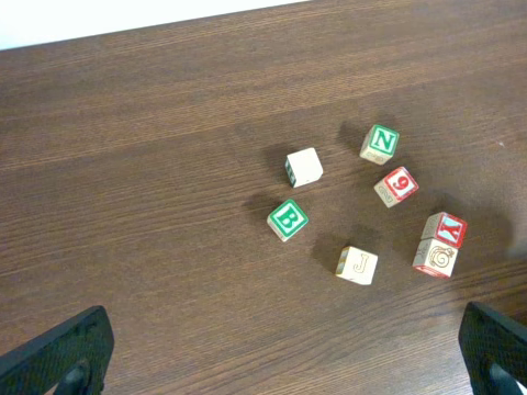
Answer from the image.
1. Say right or left: which way should the pale outlined cube located at 379,146 move to be centred horizontally in this photo?
Left
2. Given a maximum jaw aperture of 2 cm, is the pale block located at 303,166 narrow enough to be grasped between the jaws? (yes/no)
No
3. Is the 2 cm finger gap wide enough to fit the pale outlined cube located at 379,146? (yes/no)
No
4. the move from the pale outlined cube located at 379,146 to the pale block located at 303,166 in camera left/right, up/down, forward/back?
8.4 cm to the left / 2.3 cm down / 1.6 cm back
